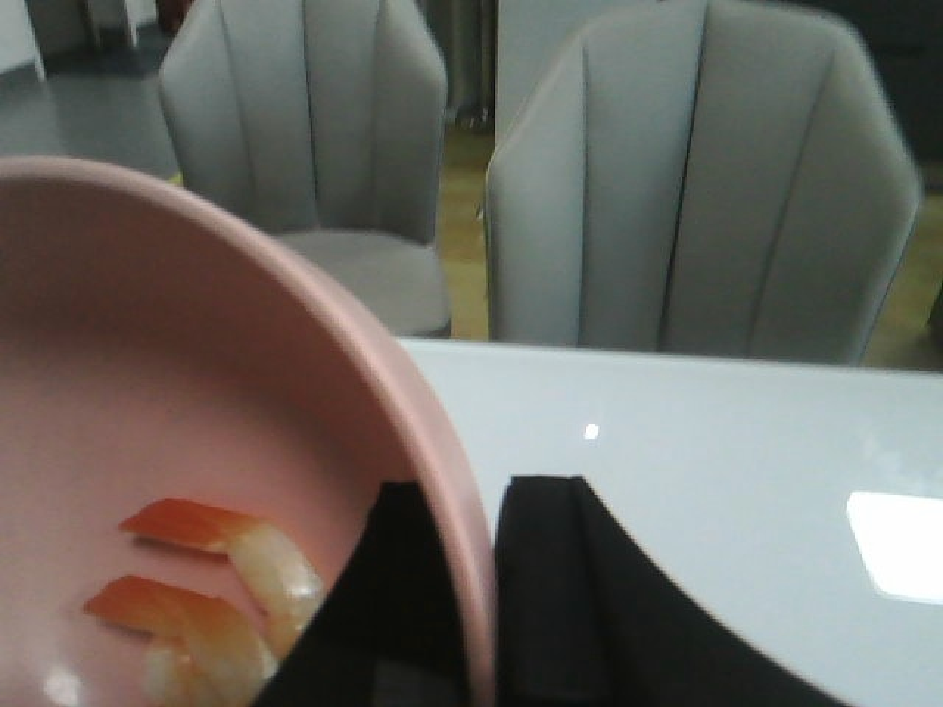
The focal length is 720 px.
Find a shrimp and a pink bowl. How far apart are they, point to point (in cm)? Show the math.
Shrimp: at (208, 659), depth ≈ 14.3 cm
Pink bowl: at (181, 360), depth ≈ 14.4 cm
Difference across the image ≈ 5.8 cm
Depth difference = 14.4 - 14.3 = 0.1 cm
Straight-line distance = √(difference across the image² + depth difference²) = √(5.8² + 0.1²) = 5.8 cm
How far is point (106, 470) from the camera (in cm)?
15.1
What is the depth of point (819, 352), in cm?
88.1
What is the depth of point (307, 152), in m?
1.411
